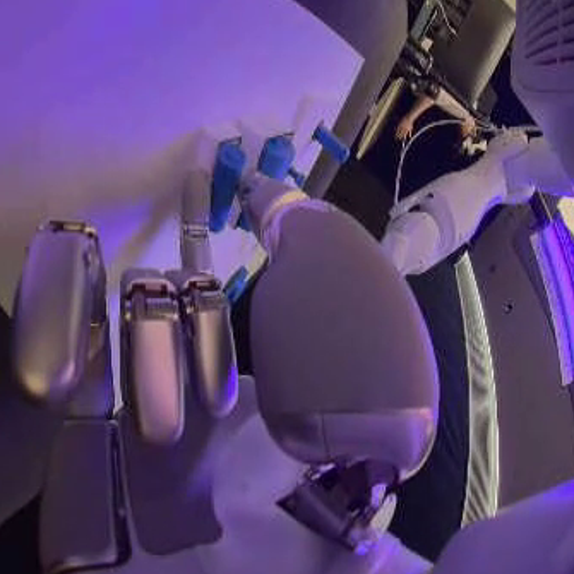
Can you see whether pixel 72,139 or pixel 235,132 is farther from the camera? Of pixel 72,139 and pixel 235,132, the camera is farther from pixel 235,132.
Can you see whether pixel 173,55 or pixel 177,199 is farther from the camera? Of pixel 173,55 and pixel 177,199, the camera is farther from pixel 177,199.
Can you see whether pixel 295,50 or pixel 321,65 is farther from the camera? Of pixel 295,50 and pixel 321,65, the camera is farther from pixel 321,65.
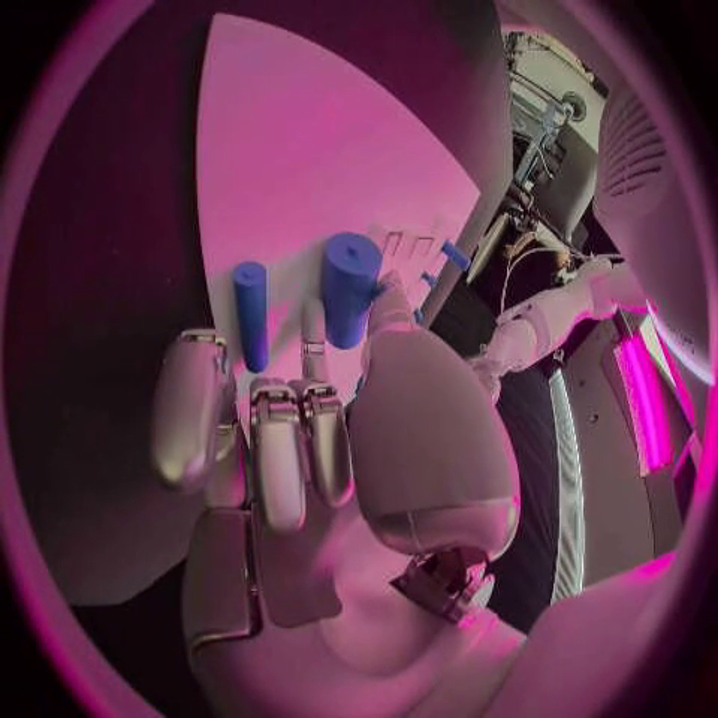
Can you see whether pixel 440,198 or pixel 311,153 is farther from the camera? Of pixel 440,198 and pixel 311,153, the camera is farther from pixel 440,198.
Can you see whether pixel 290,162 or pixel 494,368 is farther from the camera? Of pixel 290,162 and pixel 494,368, the camera is farther from pixel 494,368.
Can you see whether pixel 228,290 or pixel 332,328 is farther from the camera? Of pixel 228,290 and pixel 332,328, the camera is farther from pixel 332,328.
